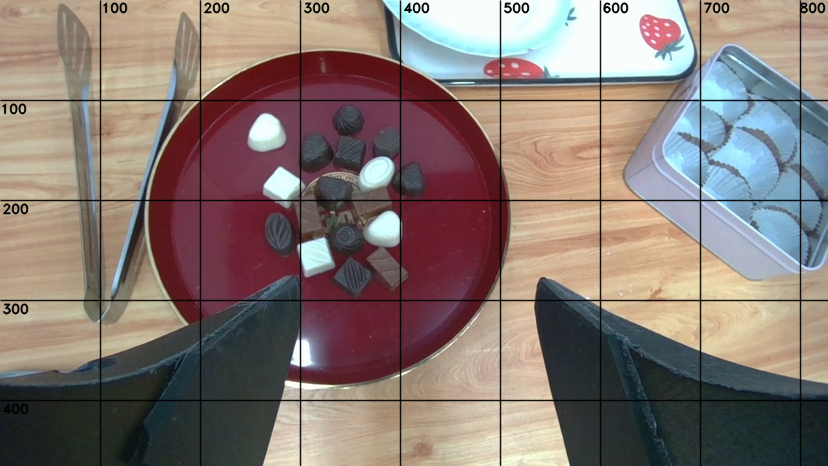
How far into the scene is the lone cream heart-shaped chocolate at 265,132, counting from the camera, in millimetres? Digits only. 368
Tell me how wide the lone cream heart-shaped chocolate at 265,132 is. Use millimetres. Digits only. 30
